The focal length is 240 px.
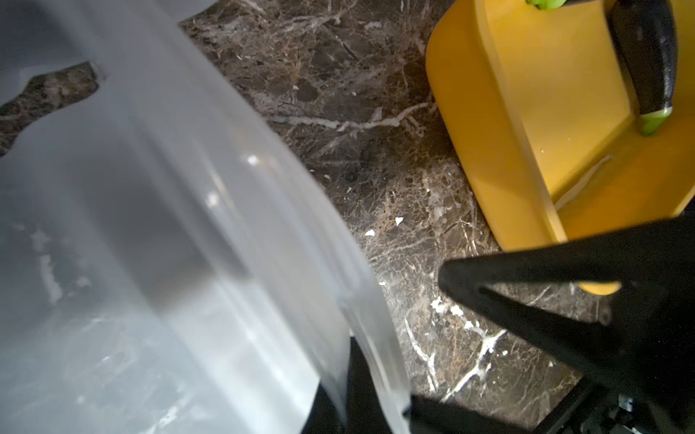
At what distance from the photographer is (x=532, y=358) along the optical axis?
0.846 ft

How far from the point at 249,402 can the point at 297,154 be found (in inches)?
6.44

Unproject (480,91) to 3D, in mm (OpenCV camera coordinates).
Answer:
(92, -73, 160)

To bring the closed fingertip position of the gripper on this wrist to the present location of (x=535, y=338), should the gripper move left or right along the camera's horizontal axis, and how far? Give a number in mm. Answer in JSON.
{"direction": "right", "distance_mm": 67}

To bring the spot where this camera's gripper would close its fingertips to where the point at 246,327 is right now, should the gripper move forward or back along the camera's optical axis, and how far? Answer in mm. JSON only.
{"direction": "forward", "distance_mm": 69}

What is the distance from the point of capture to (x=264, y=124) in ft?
0.559

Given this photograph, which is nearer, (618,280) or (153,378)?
(618,280)

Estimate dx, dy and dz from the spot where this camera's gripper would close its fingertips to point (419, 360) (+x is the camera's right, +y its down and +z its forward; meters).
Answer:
(0.068, 0.071, 0.115)

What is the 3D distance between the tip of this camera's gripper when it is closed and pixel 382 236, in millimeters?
114

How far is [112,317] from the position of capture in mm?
141

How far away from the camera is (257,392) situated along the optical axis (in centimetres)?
16.7

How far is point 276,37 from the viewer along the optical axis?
175 millimetres

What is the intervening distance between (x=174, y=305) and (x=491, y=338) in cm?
27.3

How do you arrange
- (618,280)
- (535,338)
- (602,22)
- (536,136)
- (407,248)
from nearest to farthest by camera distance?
(618,280)
(535,338)
(407,248)
(536,136)
(602,22)

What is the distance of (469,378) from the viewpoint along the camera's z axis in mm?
229

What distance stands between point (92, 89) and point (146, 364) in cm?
15.5

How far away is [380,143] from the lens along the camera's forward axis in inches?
7.90

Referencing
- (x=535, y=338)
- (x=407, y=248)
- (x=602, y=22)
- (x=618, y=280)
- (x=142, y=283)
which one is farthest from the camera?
(x=602, y=22)

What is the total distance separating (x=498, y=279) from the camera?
0.258ft

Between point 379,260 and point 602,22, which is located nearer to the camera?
point 379,260

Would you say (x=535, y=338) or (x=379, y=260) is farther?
(x=379, y=260)

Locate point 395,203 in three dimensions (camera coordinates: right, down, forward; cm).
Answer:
(4.6, -0.6, 20.5)

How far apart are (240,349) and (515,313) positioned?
0.160 metres

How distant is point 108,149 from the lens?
0.461 ft

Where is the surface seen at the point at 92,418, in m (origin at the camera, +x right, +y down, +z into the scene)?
(-0.141, 0.111, 0.138)

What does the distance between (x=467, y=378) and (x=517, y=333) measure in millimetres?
187
